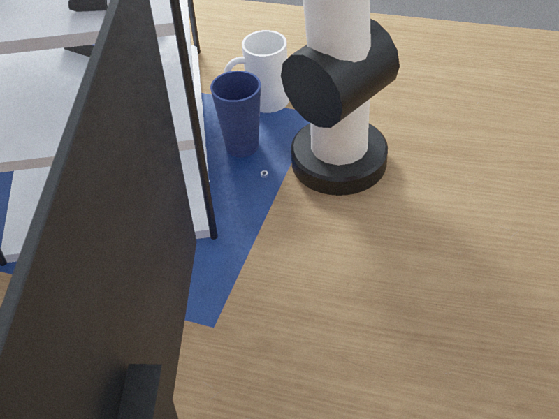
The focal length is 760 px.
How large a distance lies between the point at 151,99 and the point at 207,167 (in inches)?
18.12

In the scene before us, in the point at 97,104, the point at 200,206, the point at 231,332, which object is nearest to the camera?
the point at 97,104

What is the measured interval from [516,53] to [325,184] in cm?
45.8

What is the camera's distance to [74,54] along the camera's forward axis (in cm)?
101.8

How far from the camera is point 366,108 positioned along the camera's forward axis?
1.000m

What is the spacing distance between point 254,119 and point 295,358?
0.361 m

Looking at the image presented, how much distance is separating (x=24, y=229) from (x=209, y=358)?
0.328 metres

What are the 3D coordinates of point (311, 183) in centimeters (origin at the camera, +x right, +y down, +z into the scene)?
(4.5, -3.6, 105.2)

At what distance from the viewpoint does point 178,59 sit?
99.9 centimetres

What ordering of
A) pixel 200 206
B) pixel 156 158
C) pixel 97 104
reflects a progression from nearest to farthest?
pixel 97 104 → pixel 156 158 → pixel 200 206

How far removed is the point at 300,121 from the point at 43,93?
391 millimetres

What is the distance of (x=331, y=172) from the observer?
3.404 feet

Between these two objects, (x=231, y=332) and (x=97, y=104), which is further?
(x=231, y=332)

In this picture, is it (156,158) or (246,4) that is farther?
(246,4)

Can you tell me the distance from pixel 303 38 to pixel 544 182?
19.53 inches

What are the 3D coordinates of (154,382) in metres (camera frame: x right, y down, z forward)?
(-0.091, 0.125, 0.548)

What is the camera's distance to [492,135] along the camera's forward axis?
1.127 meters

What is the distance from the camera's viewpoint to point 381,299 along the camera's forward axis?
93.1 cm

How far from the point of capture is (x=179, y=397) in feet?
2.796

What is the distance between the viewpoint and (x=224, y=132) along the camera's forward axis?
1.089m

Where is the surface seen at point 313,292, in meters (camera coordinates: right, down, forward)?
(0.042, 0.104, 0.943)

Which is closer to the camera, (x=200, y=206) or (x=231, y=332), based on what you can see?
(x=231, y=332)

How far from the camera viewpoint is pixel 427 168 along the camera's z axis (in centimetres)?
108.5
